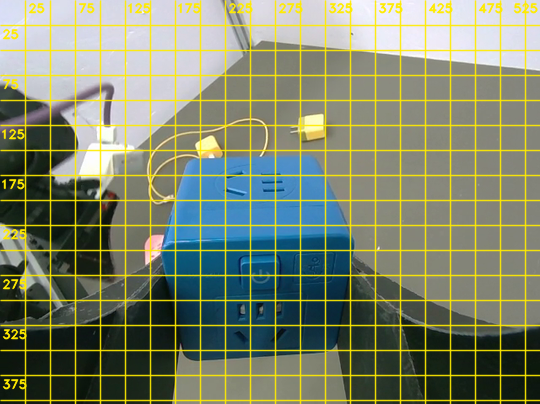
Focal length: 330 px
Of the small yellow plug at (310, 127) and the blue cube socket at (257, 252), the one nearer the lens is the blue cube socket.
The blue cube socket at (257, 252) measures 58 mm across.
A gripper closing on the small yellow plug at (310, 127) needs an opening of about 55 mm.
